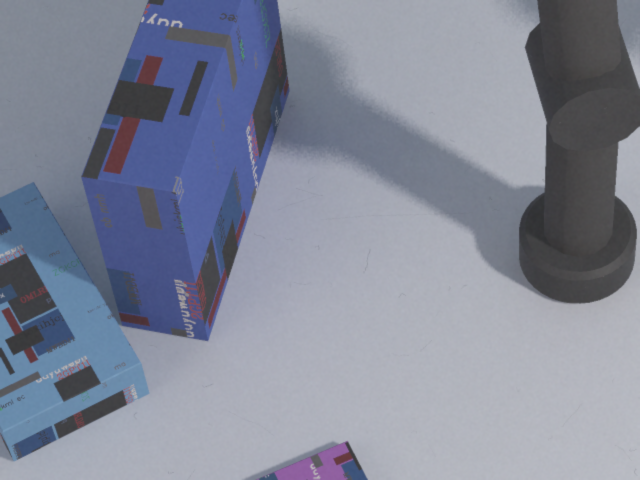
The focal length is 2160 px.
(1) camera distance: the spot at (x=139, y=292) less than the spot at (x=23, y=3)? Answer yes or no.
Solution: yes
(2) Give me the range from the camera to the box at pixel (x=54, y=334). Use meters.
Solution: roughly 1.36 metres
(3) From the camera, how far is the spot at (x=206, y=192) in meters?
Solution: roughly 1.33 metres
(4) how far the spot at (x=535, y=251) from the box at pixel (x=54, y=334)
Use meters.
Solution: roughly 0.31 metres
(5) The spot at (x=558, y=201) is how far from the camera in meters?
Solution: roughly 1.33 metres
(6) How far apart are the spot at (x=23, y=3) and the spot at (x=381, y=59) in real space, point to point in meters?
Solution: roughly 0.27 metres
